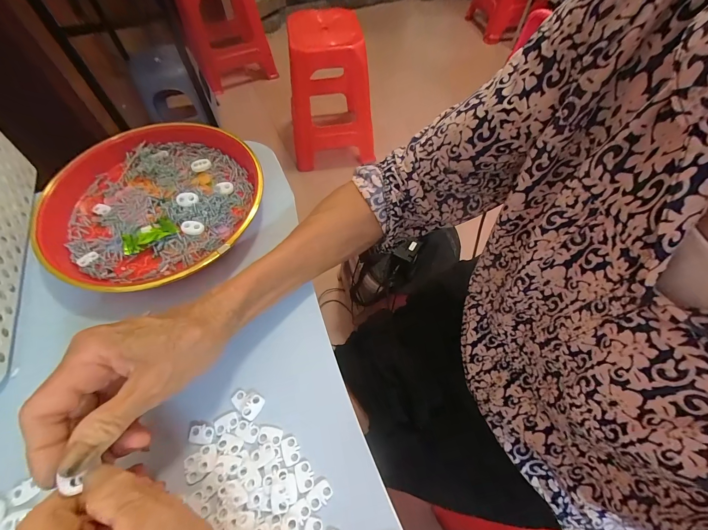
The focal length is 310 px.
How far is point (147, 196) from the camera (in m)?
0.315
